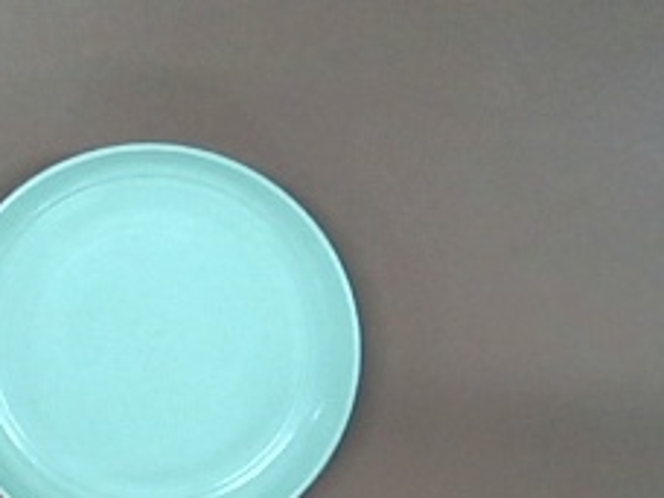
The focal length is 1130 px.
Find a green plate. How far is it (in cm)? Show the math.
Location: (152, 342)
Endpoints: (3, 203), (298, 497)
Apparent size = sqrt((298 - 3)**2 + (497 - 203)**2) = 416 px
Actual size ~ 20.0 cm
Depth = focal length * actual size / apparent size = 1130 * 20.0 / 416 = 54.3 cm
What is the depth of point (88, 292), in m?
0.549
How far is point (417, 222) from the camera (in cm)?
55.3
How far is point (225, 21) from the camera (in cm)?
53.3
